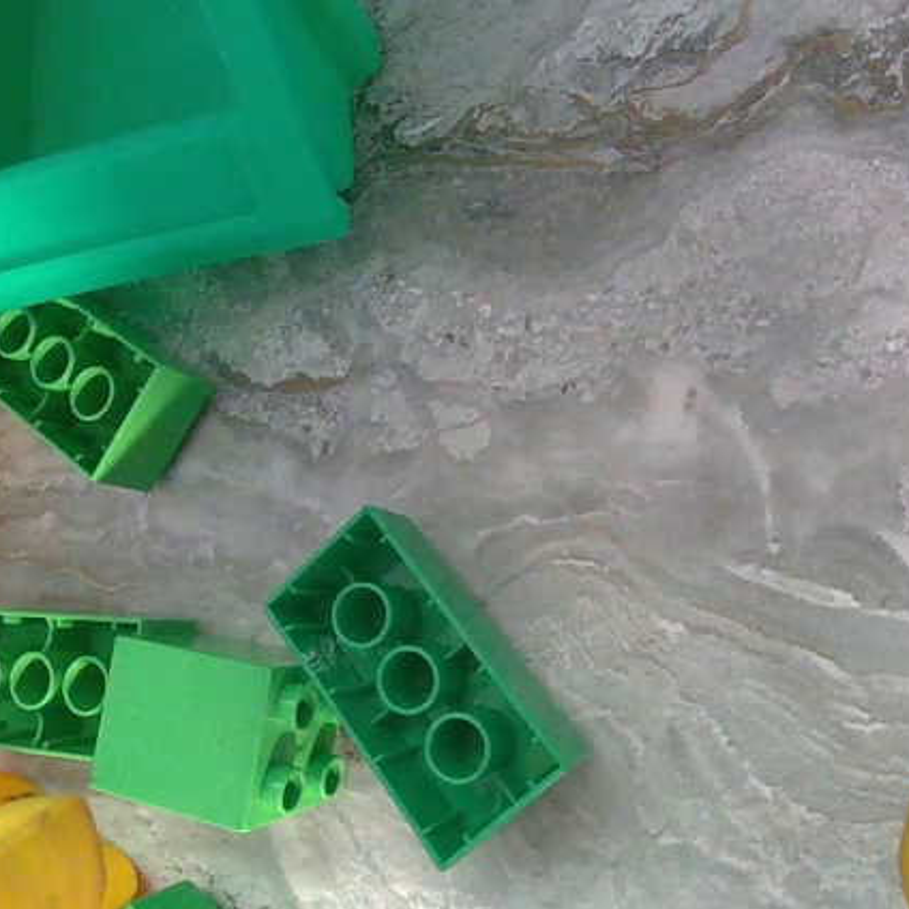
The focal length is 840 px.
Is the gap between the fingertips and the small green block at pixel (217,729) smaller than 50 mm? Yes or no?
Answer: No
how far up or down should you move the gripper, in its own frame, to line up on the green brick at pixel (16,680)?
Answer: 45 mm down
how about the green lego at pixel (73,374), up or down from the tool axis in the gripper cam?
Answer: Up
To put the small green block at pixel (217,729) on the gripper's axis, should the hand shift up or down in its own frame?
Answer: Down
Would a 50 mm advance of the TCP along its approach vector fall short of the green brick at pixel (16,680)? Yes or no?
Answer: Yes
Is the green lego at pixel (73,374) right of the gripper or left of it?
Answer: Left
